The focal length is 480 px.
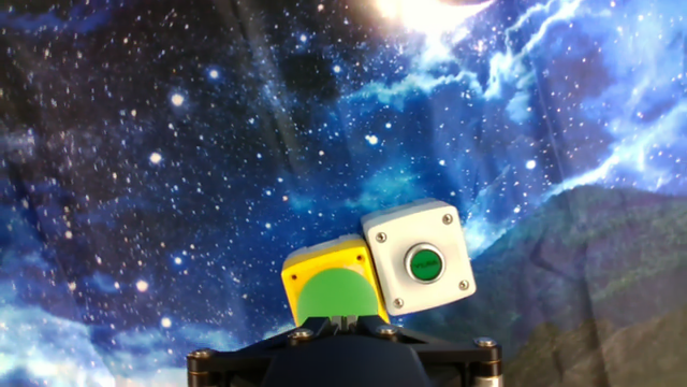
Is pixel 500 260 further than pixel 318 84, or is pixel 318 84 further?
pixel 500 260

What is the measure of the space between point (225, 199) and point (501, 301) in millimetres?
267

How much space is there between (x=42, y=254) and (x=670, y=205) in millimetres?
565

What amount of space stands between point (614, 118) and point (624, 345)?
8.42 inches

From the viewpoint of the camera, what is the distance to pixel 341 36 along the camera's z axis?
0.415m

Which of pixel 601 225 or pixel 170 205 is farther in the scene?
pixel 601 225

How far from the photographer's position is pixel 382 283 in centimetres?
36.9

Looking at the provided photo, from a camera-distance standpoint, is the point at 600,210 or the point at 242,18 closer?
the point at 242,18

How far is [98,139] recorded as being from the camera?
41.2cm

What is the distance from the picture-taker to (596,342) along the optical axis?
1.509ft

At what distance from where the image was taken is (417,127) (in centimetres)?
42.8

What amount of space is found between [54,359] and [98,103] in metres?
0.228

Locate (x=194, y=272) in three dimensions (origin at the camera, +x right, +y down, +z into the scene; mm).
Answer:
(-135, 63, 428)

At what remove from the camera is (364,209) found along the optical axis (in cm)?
43.3

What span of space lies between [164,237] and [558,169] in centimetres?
35.6

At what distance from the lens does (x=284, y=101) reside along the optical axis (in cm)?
41.8

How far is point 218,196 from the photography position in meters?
0.423

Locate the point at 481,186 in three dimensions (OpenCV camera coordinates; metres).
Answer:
(0.120, -0.013, 0.436)

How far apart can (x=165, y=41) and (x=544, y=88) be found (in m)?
0.329

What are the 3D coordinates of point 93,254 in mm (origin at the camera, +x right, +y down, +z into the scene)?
(-220, 46, 422)

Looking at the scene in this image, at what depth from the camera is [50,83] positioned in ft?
1.327
